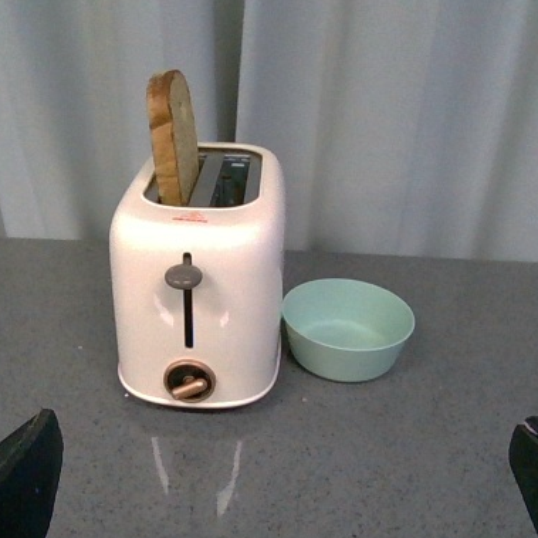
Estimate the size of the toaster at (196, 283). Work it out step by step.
Actual size ~ 18.6 cm
Edge pixels: (196, 182), (196, 406)
Size in the image = 406 - 182 = 224 px
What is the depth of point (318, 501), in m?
0.39
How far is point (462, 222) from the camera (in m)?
0.70
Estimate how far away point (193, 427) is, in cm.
44.8
